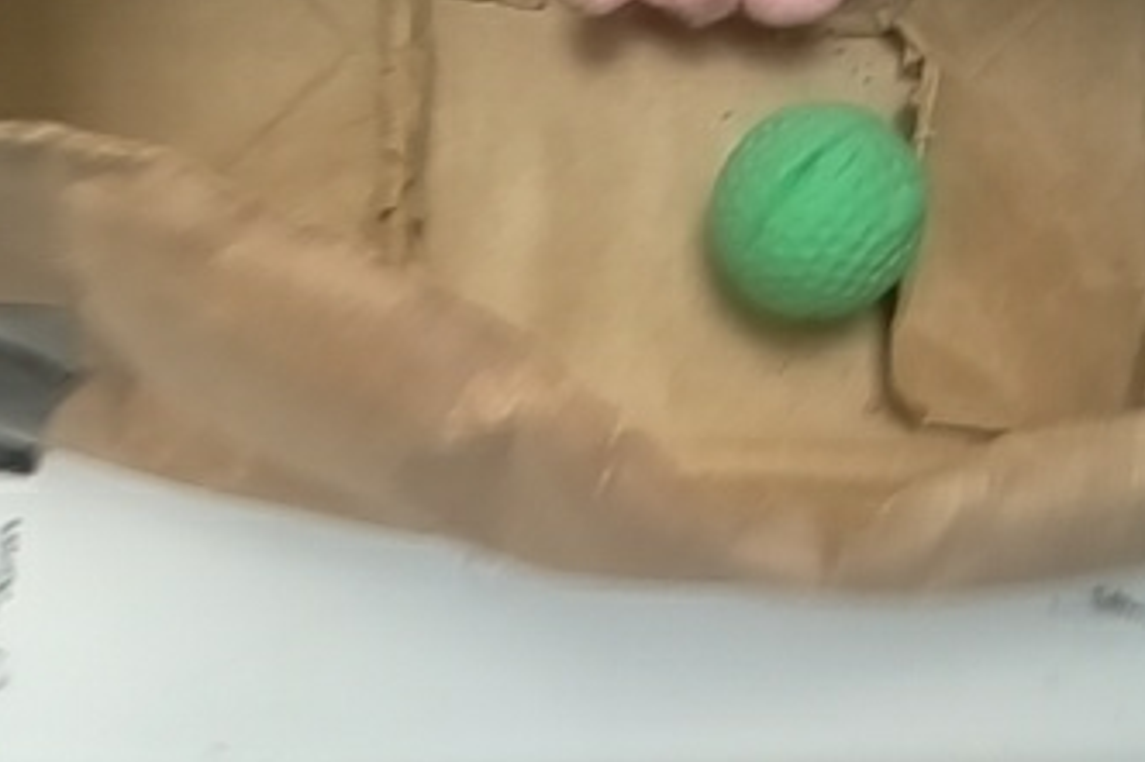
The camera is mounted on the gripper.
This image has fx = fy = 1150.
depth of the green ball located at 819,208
206 mm
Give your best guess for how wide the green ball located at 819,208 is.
39 mm
